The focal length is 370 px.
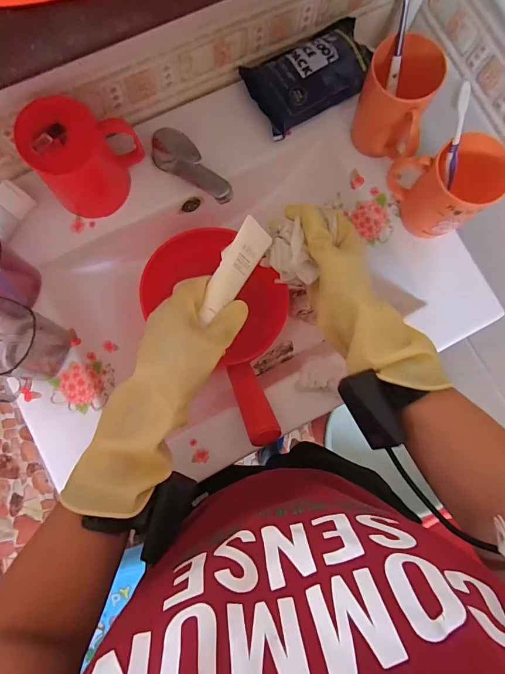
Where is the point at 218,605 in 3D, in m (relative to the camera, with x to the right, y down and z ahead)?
(-0.019, 0.149, 0.204)

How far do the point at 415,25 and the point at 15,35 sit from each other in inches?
21.62

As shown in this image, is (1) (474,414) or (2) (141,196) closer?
(1) (474,414)

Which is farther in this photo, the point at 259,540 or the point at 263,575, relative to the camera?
the point at 259,540

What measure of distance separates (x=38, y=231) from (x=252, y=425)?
364 millimetres

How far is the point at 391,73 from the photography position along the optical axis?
16.89 inches

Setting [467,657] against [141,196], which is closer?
[467,657]

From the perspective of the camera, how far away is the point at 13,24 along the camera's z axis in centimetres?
26.8

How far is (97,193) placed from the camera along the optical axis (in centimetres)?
45.4

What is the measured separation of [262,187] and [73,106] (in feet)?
0.91

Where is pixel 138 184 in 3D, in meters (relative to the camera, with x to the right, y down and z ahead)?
(-0.150, -0.200, 0.484)

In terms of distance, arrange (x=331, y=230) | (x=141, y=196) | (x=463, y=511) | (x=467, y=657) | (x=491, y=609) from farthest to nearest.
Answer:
(x=141, y=196), (x=331, y=230), (x=463, y=511), (x=491, y=609), (x=467, y=657)

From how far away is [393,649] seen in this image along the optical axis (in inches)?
6.97

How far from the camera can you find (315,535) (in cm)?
24.3

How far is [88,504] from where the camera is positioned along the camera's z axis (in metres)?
0.28

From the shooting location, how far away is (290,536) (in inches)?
9.79

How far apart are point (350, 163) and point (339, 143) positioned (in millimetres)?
35

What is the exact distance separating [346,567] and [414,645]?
48mm

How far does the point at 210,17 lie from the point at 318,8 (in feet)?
0.56

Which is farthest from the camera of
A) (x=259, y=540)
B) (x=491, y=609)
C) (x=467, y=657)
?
(x=259, y=540)

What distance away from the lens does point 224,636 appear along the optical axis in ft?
0.62

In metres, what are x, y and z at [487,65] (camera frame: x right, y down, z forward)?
(0.309, -0.356, 0.483)

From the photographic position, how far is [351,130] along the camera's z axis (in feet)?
1.65
